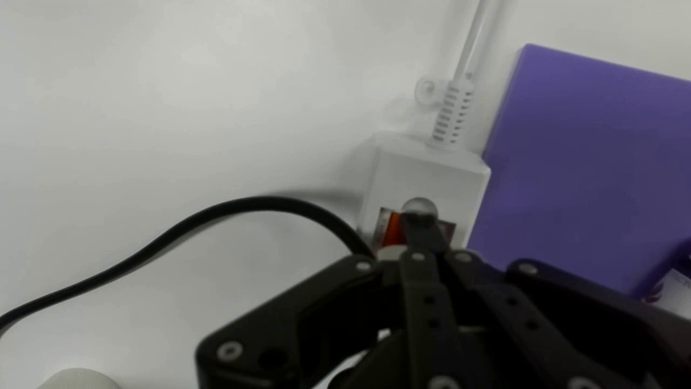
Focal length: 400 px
<question>Need depth of the red rocker switch @ (392, 229) from the camera. In centimetres, please. Roughly is fine. Leave out the unit.</question>
<answer>17</answer>
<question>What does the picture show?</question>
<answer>A black robotic gripper is over the end of a white power strip with a red switch, beside a flat purple object and a black cable on a white surface.</answer>
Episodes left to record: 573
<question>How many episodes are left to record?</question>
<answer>There are 573 episodes left to record.</answer>
<question>For this photo, is point (251, 47) or point (252, 278) closer to the camera?</question>
<answer>point (251, 47)</answer>
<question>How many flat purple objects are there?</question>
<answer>Just one.</answer>
<question>Measure how far the red rocker switch @ (392, 229) and point (602, 230) are from each other. In centimetres, please. Roughly is fine. Leave out the unit.</question>
<answer>11</answer>
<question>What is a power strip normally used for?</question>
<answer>Powering several devices from one outlet.</answer>
